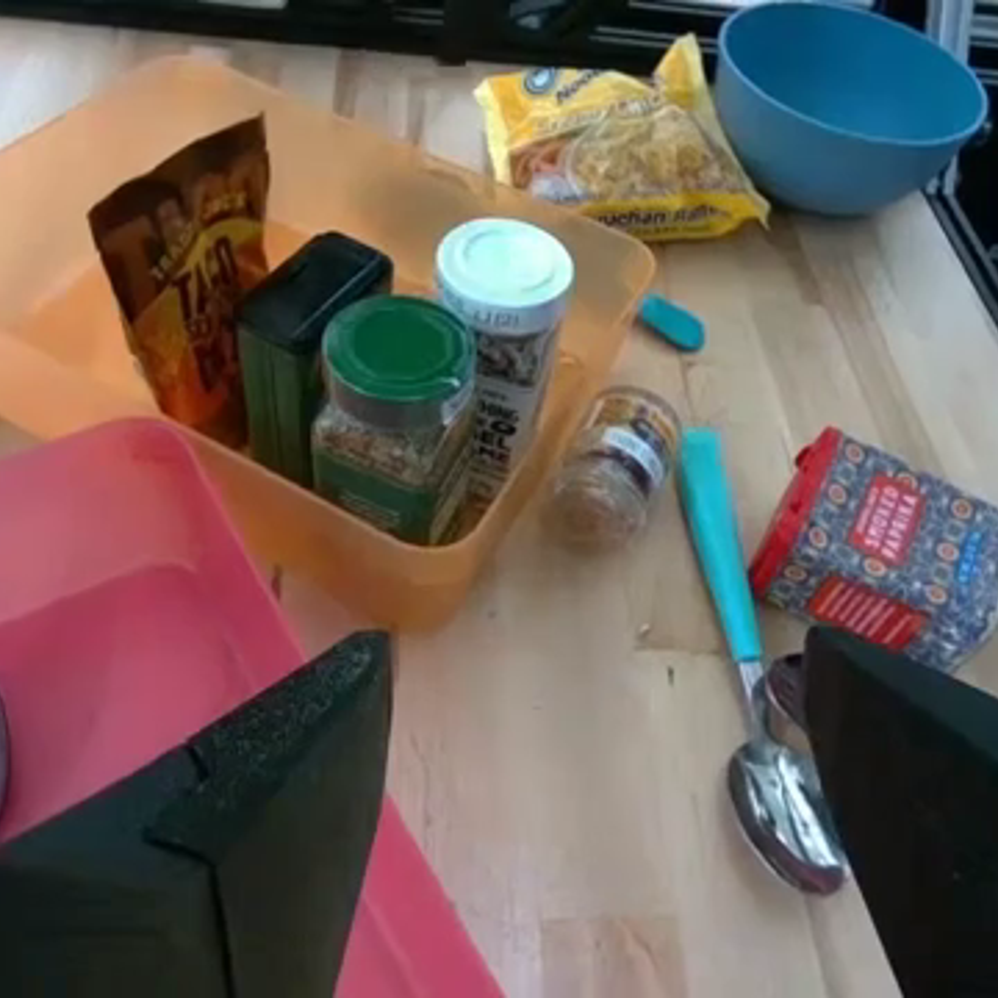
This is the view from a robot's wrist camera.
Need the left-right offset of the packet at column 181, row 220 wrt the fingertips.
Left: 12.0 cm.
In a straight line, how far is the blue bowl at column 833, row 148 from the fingertips?
Around 43.0 cm.
Are my fingertips within 10 cm of the white-capped jar at column 500, row 259?
No.
I need to line up with the small jar at column 395, row 417. How far sideways?
Left: 4.5 cm.
How far must you still advance to be level with the packet at column 181, row 220?
Around 20.8 cm.
